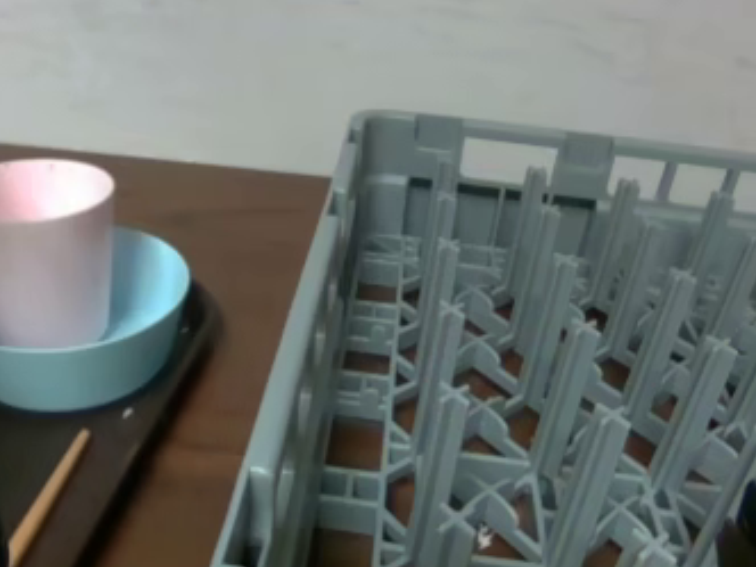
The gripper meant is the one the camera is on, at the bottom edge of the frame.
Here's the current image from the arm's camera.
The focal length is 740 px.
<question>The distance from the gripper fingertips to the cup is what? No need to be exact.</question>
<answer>About 26 centimetres</answer>
